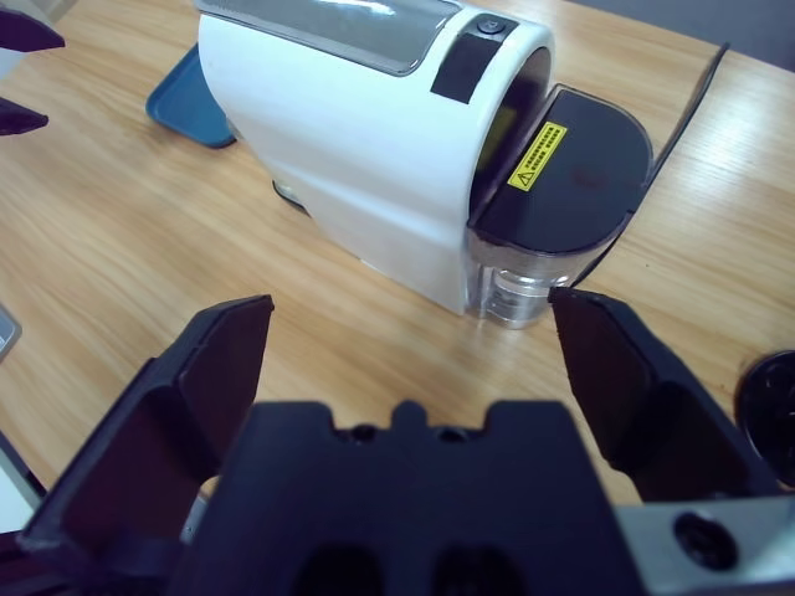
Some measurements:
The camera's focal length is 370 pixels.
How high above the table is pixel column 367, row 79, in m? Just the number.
0.22
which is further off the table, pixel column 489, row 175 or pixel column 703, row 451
pixel column 703, row 451
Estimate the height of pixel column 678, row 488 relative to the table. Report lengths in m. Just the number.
0.26
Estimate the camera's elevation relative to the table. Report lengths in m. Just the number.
0.35
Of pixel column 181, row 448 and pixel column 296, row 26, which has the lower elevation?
pixel column 296, row 26
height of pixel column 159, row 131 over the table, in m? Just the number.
0.00
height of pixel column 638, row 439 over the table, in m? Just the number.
0.26
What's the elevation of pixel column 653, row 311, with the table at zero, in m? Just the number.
0.00
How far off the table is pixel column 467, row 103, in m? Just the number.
0.22
